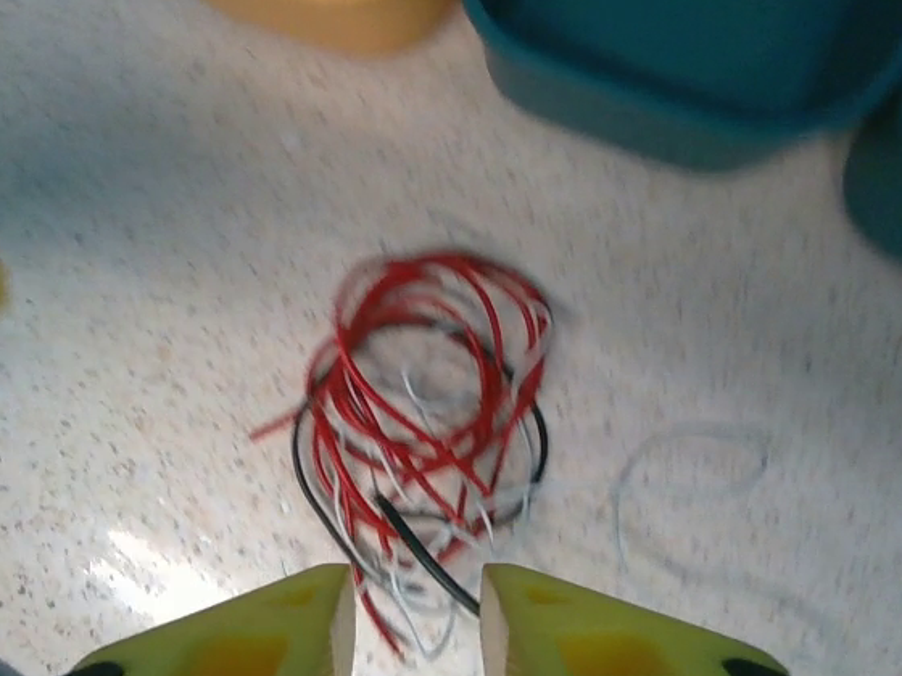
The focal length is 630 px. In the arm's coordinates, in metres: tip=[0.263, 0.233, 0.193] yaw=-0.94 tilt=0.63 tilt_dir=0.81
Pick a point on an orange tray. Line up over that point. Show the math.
Orange tray: pixel (350, 10)
Spot straight below the gripper: (469, 508)
Gap right in the image ~ -0.041 m
Gap up in the image ~ 0.201 m
Image right, in the arm's axes = (cos(yaw), sin(yaw)) = (cos(-0.94), sin(-0.94)) = (0.590, -0.808)
Image up, in the arm's axes = (-sin(yaw), cos(yaw)) = (0.808, 0.590)
Move = gap right * image right + gap up * image up = -0.041 * (0.590, -0.808) + 0.201 * (0.808, 0.590) = (0.138, 0.152) m
Target = tip + move = (0.263, 0.233) + (0.138, 0.152) = (0.401, 0.385) m
Distance to move = sqrt(0.138**2 + 0.152**2) = 0.205 m
Lined up before the move (within 0.02 m)? 0.205 >= 0.02, so no
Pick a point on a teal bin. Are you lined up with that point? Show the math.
Teal bin: pixel (701, 70)
Spot straight below the gripper: (469, 508)
Gap right in the image ~ 0.108 m
Gap up in the image ~ 0.192 m
Image right, in the arm's axes = (cos(yaw), sin(yaw)) = (cos(-0.94), sin(-0.94)) = (0.590, -0.808)
Image up, in the arm's axes = (-sin(yaw), cos(yaw)) = (0.808, 0.590)
Move = gap right * image right + gap up * image up = 0.108 * (0.590, -0.808) + 0.192 * (0.808, 0.590) = (0.219, 0.026) m
Target = tip + move = (0.263, 0.233) + (0.219, 0.026) = (0.482, 0.259) m
Distance to move = sqrt(0.219**2 + 0.026**2) = 0.221 m
Lined up (within 0.02 m)? 0.221 >= 0.02, so no
